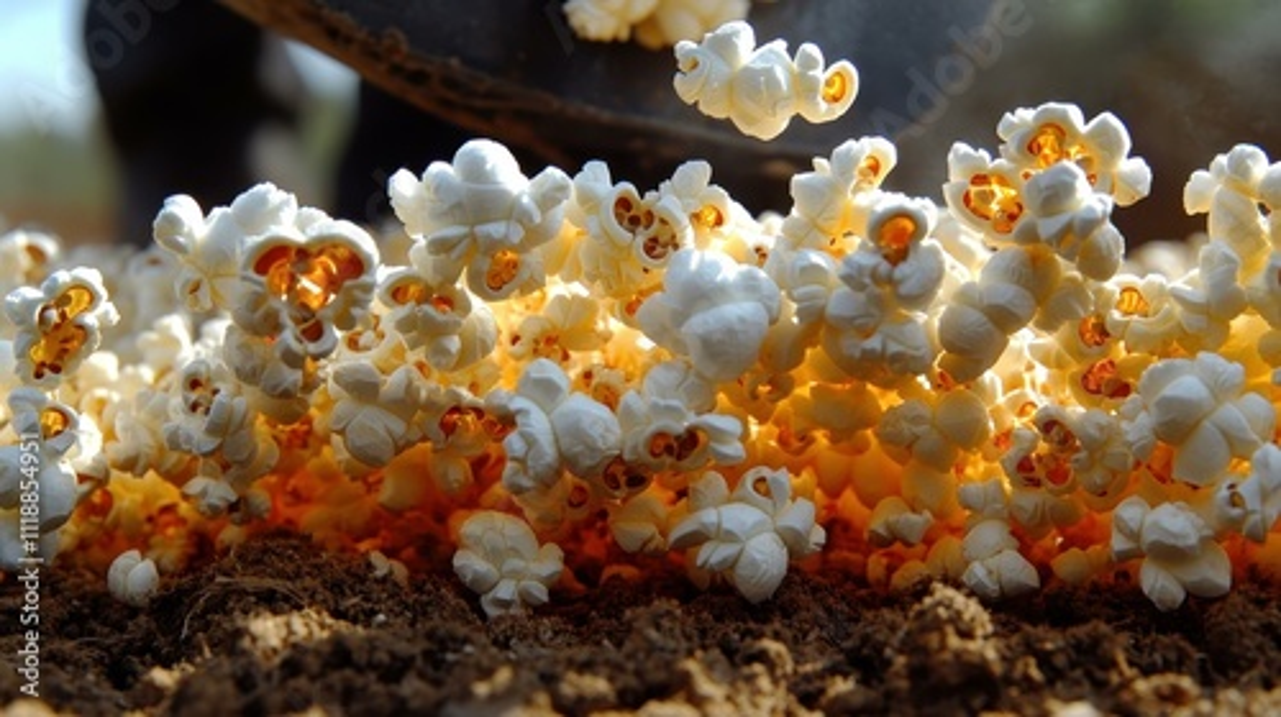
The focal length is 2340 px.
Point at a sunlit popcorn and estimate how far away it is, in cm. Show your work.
Position in the image: (482, 218)
Edge pixels: (390, 185), (552, 239)
Span in the image = sqrt((552 - 390)^2 + (239 - 185)^2) = 171 px
Physical span: about 3.2 cm
Distance = focal length * physical span / span in the image = 2340 * 3.2 / 171 = 43.8 cm
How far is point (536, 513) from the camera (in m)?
0.45
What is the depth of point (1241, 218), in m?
0.44
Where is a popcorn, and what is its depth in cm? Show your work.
Position in the image: (762, 80)
Edge pixels: (680, 67), (856, 93)
Span in the image = sqrt((856 - 680)^2 + (93 - 67)^2) = 178 px
Physical span: about 3.4 cm
Distance = focal length * physical span / span in the image = 2340 * 3.4 / 178 = 44.7 cm
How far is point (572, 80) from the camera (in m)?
0.60
